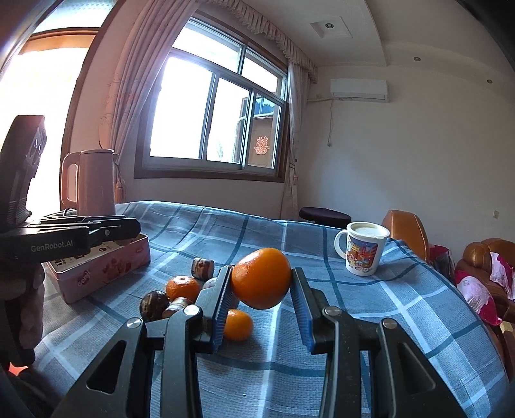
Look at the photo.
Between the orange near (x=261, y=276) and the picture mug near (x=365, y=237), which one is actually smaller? orange
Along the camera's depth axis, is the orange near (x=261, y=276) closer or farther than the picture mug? closer
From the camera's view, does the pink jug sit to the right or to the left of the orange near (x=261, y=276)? left
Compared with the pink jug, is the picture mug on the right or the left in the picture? right
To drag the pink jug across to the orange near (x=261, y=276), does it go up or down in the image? down
